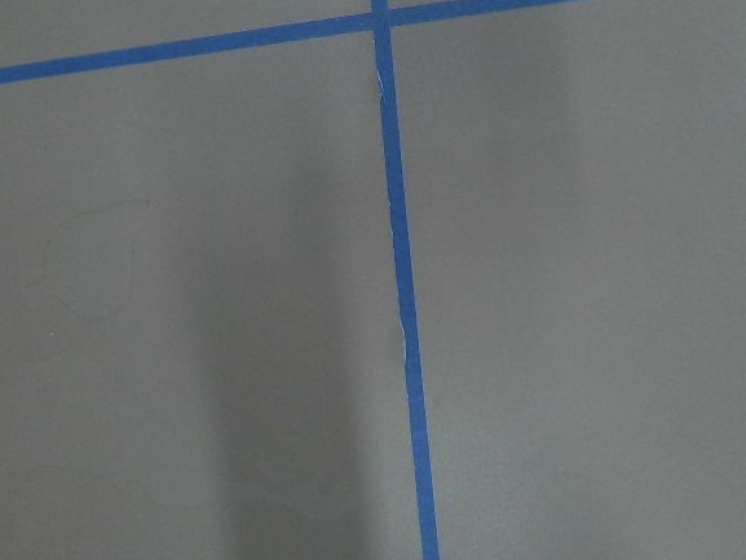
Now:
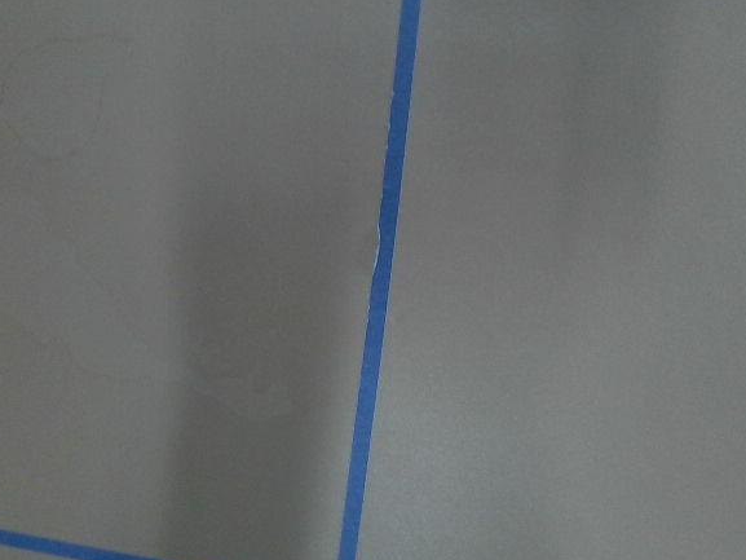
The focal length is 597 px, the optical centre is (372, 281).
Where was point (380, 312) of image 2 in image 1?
[419, 397]
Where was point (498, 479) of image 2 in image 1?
[559, 528]
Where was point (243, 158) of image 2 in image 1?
[269, 285]
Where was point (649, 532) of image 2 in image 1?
[709, 548]
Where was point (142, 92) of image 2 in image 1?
[168, 246]
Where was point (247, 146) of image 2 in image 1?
[270, 275]
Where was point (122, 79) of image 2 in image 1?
[148, 238]
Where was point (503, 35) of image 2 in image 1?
[475, 135]
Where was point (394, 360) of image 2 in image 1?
[441, 438]
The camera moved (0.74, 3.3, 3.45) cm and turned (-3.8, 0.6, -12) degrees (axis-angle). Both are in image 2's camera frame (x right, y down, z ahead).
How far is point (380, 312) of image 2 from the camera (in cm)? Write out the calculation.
Match in image 1: (419, 397)
Lens distortion: small
Corrected for the turn = (419, 397) rotated by (3.8, -0.6, 12) degrees = (392, 363)
Disparity in y = 363 - 312 = 51 px
Pixels from centre = 363 - 281 = 82 px
Depth = (focal length * move down - pixels from centre * move ahead) / disparity = (597 * 3.3 - 82 * 3.45) / 51 = (1970.1 - 282.9) / 51 = 1687.2 / 51 = 33.1 cm
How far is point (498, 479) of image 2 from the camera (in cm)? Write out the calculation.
Match in image 1: (559, 528)
Lens distortion: small
Corrected for the turn = (559, 528) rotated by (3.8, -0.6, 12) degrees = (498, 514)
Disparity in y = 514 - 479 = 35 px
Pixels from centre = 514 - 281 = 233 px
Depth = (focal length * move down - pixels from centre * move ahead) / disparity = (597 * 3.3 - 233 * 3.45) / 35 = (1970.1 - 803.85) / 35 = 1166.25 / 35 = 33.3 cm
